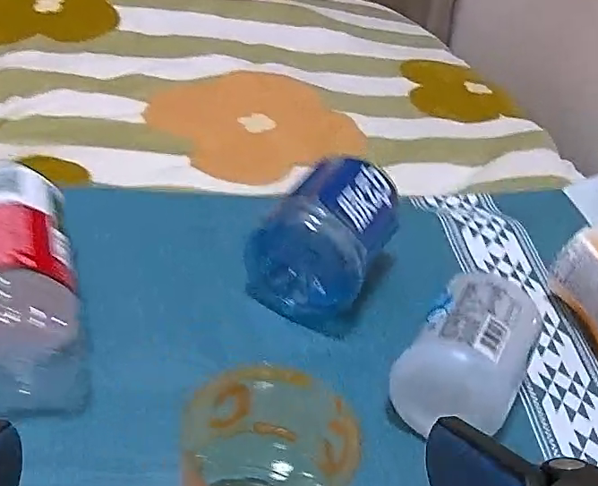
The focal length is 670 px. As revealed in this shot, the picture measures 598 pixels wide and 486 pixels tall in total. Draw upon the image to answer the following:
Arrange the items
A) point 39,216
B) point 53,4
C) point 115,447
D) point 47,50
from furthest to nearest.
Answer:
point 53,4 > point 47,50 > point 39,216 > point 115,447

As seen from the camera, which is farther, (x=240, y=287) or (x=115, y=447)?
(x=240, y=287)

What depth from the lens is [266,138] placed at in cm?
85.1

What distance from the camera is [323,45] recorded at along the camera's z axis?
43.01 inches

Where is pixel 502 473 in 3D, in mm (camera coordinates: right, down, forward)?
(36, 39, 108)

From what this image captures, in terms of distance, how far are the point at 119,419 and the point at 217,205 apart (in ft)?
0.569

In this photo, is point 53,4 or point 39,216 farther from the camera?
point 53,4

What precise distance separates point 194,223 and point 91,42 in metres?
0.664

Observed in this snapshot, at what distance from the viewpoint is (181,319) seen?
0.342 metres

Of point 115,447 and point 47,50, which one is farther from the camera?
point 47,50

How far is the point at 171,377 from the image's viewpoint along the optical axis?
0.313m

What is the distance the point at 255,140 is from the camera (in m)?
0.843

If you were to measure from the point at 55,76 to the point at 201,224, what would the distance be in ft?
1.912

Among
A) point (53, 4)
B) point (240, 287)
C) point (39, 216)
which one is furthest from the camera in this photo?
point (53, 4)

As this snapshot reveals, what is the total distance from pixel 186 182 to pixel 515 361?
535 millimetres

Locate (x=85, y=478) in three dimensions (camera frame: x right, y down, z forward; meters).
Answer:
(-0.089, 0.100, 0.260)

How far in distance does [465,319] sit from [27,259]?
0.198 m

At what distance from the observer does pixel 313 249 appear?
1.109ft

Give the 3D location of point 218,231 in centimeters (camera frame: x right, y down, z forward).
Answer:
(-4.8, -0.7, 40.4)

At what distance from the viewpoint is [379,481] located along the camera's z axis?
29.1 centimetres

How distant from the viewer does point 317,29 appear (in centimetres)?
113.5

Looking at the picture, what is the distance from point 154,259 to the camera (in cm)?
37.3

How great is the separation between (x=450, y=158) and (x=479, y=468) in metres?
0.782
